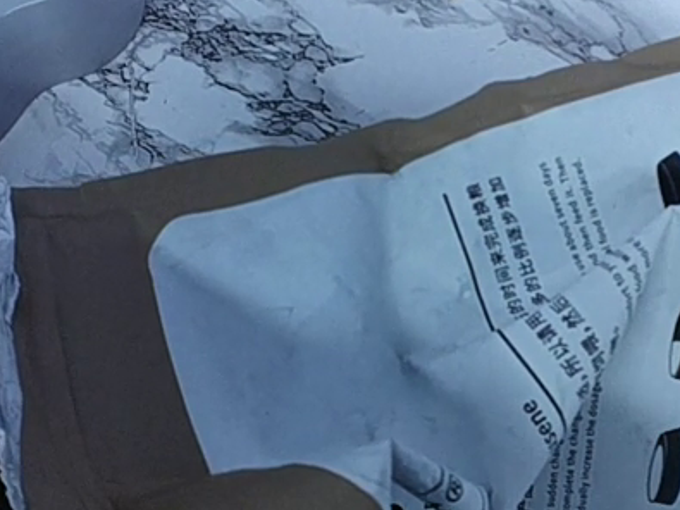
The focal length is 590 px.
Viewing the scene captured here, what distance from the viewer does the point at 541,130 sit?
113 millimetres

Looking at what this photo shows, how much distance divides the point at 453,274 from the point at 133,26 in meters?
0.26

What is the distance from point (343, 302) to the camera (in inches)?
4.25

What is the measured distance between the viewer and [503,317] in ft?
0.35

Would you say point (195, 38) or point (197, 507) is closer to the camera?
point (197, 507)

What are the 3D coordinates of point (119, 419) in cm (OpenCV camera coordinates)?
(-3.6, 2.7, 9.0)

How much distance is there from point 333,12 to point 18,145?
7.08 inches

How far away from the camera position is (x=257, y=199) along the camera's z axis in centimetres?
11.4

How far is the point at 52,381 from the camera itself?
91mm

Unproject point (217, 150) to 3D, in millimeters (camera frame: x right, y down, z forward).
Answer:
(-57, -48, 272)

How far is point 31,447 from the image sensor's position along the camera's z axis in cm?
8.5

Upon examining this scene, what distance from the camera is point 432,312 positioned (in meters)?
0.11

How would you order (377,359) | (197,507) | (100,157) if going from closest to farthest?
1. (197,507)
2. (377,359)
3. (100,157)

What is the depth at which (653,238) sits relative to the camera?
0.11 metres

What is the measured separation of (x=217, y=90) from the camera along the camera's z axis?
0.28m

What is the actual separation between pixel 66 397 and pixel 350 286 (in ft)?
0.18

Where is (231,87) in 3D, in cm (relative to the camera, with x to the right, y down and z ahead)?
(-5.4, -8.2, 28.2)

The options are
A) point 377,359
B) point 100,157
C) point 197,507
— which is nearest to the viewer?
point 197,507

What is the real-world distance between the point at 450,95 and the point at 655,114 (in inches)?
6.90

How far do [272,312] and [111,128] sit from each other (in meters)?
0.21

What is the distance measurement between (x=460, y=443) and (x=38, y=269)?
80 millimetres

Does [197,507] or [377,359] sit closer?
[197,507]

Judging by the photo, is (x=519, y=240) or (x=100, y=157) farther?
(x=100, y=157)
